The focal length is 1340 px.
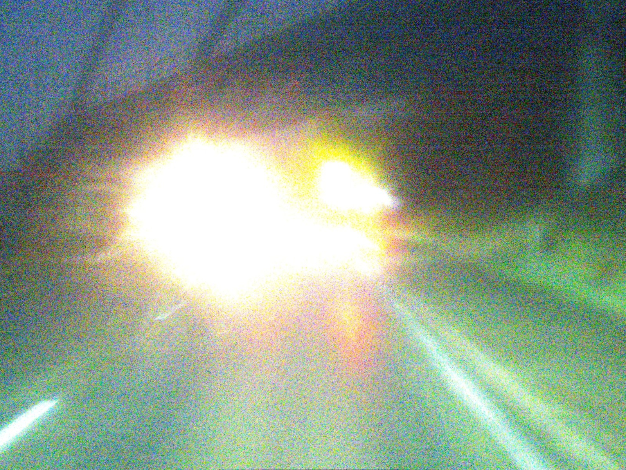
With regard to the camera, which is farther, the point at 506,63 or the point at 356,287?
the point at 506,63

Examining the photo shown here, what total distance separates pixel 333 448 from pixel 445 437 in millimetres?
908

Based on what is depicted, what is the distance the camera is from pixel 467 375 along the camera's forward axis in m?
12.6

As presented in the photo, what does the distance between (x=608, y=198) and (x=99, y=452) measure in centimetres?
1692

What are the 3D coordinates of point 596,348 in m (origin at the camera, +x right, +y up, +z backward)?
(2.85, -1.13, -13.47)

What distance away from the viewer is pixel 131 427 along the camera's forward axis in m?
9.86

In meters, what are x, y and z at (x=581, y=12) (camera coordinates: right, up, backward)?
(7.31, 6.02, -36.47)

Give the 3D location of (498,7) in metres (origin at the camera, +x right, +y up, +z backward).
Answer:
(4.69, 5.71, -33.87)

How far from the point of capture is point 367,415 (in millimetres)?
10394

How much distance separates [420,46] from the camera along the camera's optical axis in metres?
42.3

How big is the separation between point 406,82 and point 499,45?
35.2 ft

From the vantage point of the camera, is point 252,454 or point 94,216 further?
point 94,216

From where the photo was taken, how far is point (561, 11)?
1433 inches

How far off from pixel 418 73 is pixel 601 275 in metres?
24.2

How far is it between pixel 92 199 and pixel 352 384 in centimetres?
6119

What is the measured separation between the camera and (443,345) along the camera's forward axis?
593 inches

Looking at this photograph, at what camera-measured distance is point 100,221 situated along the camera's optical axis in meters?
72.2

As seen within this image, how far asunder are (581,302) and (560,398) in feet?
31.3

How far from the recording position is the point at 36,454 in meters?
8.64

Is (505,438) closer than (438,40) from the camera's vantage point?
Yes

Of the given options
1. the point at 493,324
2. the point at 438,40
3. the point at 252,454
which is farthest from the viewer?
the point at 438,40

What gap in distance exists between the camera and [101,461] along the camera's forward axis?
8251 millimetres

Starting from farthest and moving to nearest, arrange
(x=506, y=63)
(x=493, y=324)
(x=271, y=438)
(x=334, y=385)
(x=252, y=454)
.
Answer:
(x=506, y=63) → (x=493, y=324) → (x=334, y=385) → (x=271, y=438) → (x=252, y=454)
